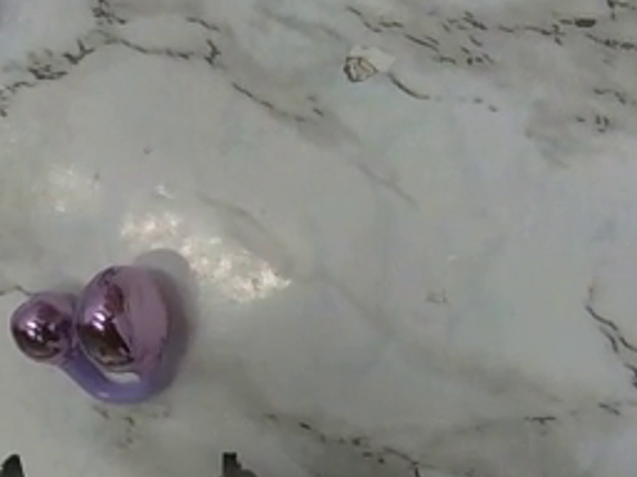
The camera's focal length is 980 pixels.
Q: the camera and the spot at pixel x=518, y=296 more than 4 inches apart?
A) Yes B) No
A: A
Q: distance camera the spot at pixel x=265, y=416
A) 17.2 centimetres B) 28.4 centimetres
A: A
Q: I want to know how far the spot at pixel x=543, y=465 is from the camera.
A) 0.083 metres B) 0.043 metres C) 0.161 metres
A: C
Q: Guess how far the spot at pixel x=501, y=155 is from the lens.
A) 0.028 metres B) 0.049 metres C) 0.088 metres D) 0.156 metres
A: D
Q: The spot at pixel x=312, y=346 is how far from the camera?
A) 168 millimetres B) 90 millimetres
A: A
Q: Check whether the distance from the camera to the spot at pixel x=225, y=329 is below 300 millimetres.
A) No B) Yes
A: B
